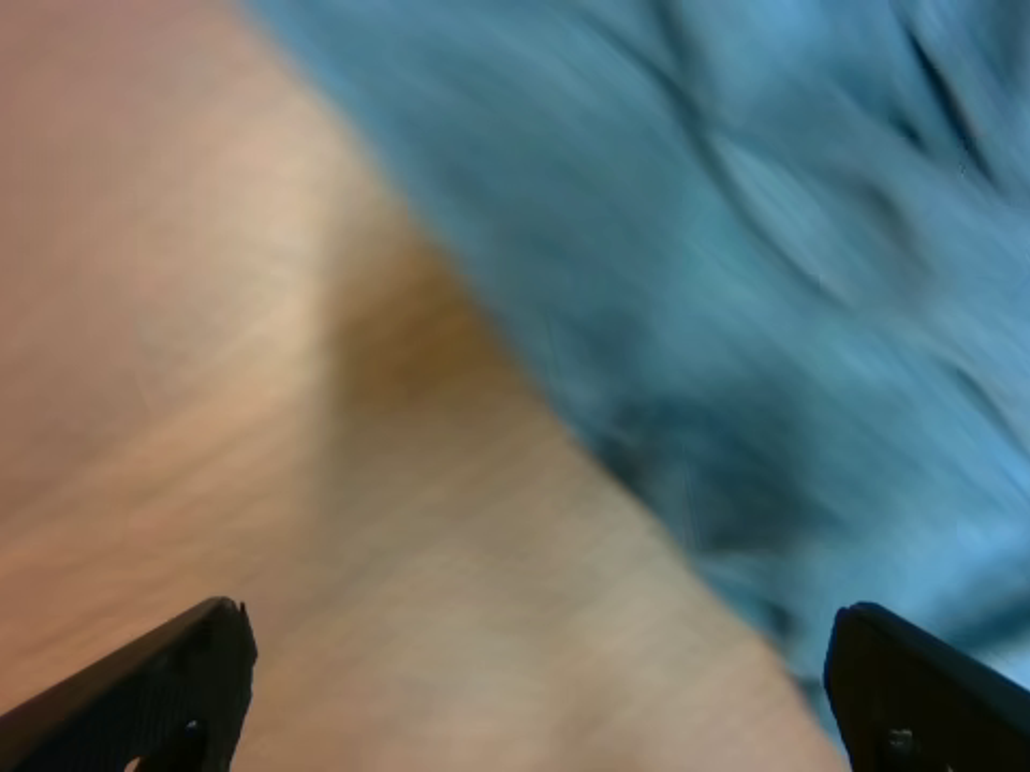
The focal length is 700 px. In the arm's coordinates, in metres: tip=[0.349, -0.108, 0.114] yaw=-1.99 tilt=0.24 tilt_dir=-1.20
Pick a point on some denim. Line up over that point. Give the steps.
Denim: pixel (833, 236)
Spot straight below the gripper: (471, 393)
Error right in the picture ≈ 0.114 m
Error up in the picture ≈ 0.047 m
Picture right, in the arm's axes = (cos(yaw), sin(yaw)) = (cos(-1.99), sin(-1.99)) = (-0.407, -0.913)
Picture up, in the arm's axes = (-sin(yaw), cos(yaw)) = (0.913, -0.407)
Move = error right × picture right + error up × picture up = 0.114 × (-0.407, -0.913) + 0.047 × (0.913, -0.407) = (-0.003, -0.123) m
Goal = tip + move = (0.349, -0.108) + (-0.003, -0.123) = (0.346, -0.231) m
Distance to move = √((-0.003)² + (-0.123)²) = 0.123 m
Lined up to begin with (within 0.02 m)? 0.123 ≥ 0.02, so no
